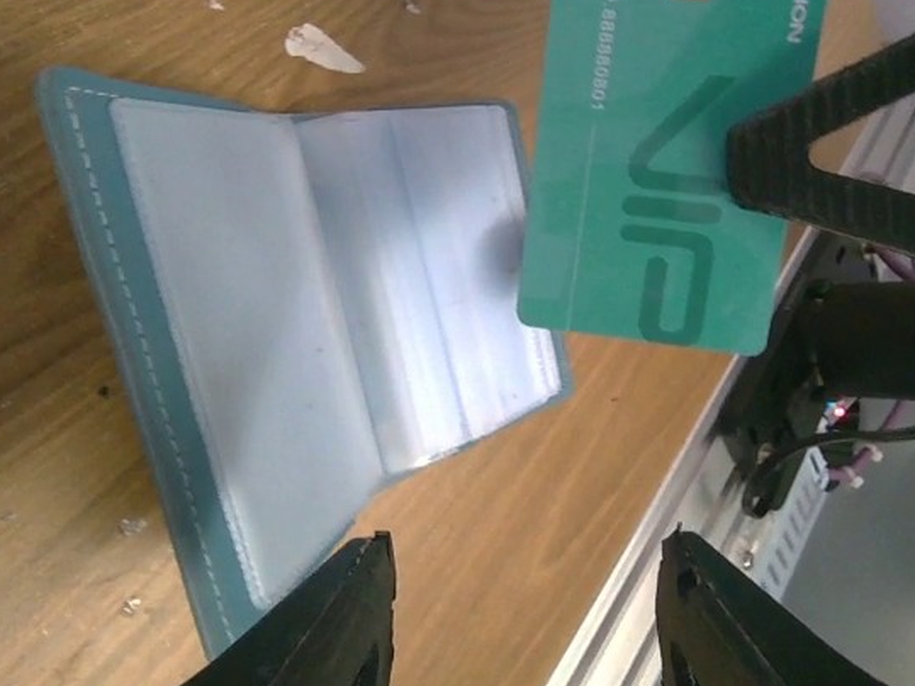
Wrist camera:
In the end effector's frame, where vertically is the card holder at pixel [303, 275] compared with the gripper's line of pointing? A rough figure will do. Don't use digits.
up seventeen millimetres
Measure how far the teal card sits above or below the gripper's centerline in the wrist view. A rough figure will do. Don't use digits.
up seventy-one millimetres
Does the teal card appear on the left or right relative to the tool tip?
right
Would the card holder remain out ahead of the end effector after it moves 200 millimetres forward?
no
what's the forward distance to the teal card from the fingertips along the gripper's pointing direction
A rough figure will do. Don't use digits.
seventy-four millimetres
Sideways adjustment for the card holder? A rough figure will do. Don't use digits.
left fifty-three millimetres
